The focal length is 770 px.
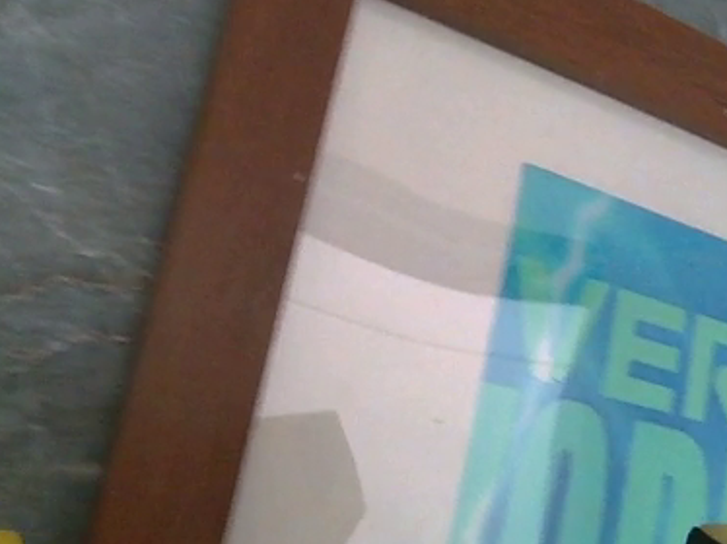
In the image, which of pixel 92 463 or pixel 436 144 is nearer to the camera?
pixel 92 463

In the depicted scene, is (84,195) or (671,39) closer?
(84,195)

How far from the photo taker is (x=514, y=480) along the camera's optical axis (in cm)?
16.5

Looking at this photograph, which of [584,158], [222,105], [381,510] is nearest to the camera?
[222,105]

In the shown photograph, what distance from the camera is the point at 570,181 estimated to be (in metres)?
0.175

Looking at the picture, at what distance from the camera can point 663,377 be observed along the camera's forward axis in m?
0.183

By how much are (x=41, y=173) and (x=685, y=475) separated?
6.18 inches

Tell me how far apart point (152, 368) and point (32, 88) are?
0.053 m

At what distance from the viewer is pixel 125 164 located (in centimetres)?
13.7

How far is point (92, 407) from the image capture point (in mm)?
132

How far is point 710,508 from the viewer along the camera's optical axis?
18.4cm

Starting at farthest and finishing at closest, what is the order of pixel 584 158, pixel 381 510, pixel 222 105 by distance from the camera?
1. pixel 584 158
2. pixel 381 510
3. pixel 222 105

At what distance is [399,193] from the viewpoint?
0.158m

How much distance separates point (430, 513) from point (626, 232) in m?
0.080

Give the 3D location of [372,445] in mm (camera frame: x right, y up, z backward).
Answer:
(2, -35, -152)

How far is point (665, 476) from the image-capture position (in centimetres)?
18.1

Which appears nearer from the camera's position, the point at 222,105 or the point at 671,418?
the point at 222,105

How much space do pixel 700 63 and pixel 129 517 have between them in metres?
0.165

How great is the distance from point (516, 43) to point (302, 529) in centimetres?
11.2

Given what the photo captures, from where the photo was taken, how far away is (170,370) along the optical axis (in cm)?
12.7

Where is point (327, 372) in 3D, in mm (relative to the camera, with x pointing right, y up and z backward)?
(-7, -20, -149)

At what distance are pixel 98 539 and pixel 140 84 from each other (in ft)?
0.261

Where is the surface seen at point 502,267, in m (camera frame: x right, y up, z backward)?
(0.030, 0.001, -0.167)
